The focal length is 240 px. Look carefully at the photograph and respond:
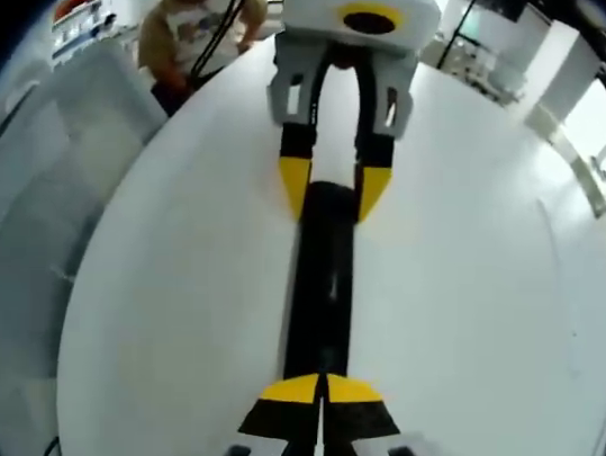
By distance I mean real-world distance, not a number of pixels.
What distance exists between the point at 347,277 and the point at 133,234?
178 mm

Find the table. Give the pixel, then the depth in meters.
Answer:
(486, 307), 0.158 meters

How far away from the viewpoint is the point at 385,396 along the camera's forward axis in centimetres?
12.2

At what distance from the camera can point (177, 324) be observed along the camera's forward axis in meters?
0.136

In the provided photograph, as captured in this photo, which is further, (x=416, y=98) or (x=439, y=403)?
(x=416, y=98)

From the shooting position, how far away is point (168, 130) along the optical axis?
23.7 centimetres

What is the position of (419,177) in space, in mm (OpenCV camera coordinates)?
(121, -56, 226)

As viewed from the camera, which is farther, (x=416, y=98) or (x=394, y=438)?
(x=416, y=98)

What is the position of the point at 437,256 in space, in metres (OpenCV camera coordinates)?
(0.115, 0.021, 0.180)

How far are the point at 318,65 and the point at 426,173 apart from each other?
0.561 ft

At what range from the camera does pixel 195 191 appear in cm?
19.2

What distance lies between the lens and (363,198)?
0.538 ft

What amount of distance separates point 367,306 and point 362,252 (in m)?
0.041

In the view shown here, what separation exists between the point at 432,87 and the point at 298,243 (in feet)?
1.549

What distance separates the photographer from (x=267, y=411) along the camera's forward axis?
6.1 cm

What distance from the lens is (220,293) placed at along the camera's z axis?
0.151 meters

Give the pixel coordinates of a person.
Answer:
[192, 21]

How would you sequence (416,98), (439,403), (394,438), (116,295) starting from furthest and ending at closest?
(416,98)
(116,295)
(439,403)
(394,438)

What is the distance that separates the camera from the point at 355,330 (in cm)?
14.5
